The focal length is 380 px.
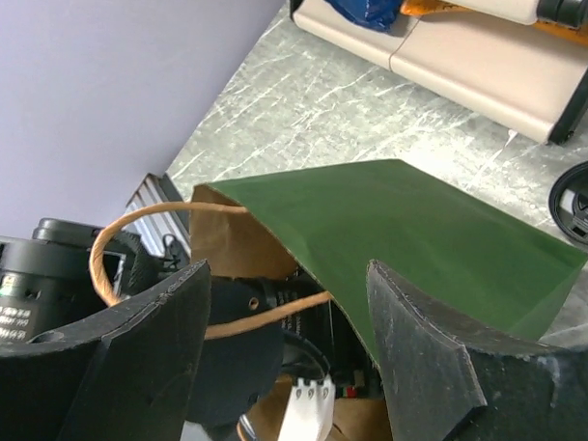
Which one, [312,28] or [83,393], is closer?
[83,393]

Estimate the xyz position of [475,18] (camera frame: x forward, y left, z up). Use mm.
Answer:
(457, -223, 248)

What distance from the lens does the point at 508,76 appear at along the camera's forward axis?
1.377 ft

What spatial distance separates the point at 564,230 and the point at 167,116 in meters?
0.696

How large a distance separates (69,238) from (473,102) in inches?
17.18

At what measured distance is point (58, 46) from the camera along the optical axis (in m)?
0.595

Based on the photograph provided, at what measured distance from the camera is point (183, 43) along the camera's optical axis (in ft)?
2.281

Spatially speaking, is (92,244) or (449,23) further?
(449,23)

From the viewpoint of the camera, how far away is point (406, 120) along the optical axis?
0.509 m

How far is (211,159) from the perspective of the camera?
0.731m

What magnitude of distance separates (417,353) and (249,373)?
96 mm

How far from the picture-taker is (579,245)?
0.365 metres

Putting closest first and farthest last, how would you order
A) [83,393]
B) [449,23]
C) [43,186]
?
1. [83,393]
2. [449,23]
3. [43,186]

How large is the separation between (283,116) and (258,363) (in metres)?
0.538

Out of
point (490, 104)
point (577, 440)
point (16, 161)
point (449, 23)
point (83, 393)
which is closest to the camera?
point (577, 440)

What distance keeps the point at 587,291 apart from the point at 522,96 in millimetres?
214

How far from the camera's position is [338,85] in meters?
0.592

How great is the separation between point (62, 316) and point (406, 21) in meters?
0.530

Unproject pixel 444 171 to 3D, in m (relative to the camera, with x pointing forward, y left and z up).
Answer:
(0.463, -0.186, 0.061)

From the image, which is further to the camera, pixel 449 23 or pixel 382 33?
pixel 382 33

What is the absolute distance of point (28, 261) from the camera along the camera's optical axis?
0.192 meters

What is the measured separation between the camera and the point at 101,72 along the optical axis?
2.140ft

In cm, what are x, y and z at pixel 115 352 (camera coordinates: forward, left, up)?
(7.4, 3.5, -2.6)
